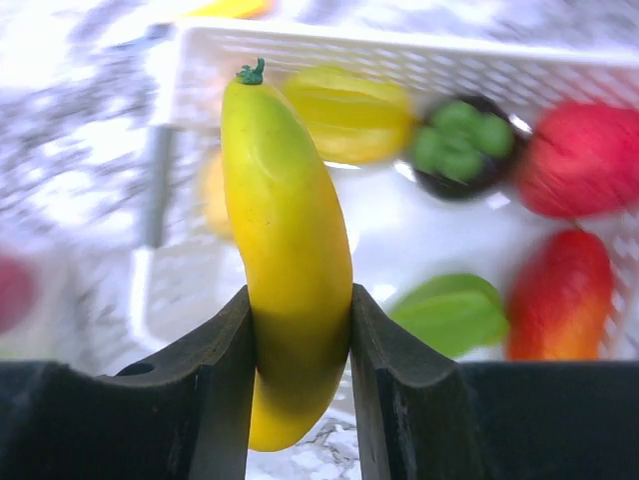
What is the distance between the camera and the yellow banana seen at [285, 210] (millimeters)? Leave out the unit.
96
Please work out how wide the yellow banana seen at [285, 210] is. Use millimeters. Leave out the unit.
31
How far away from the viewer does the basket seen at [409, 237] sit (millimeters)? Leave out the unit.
281
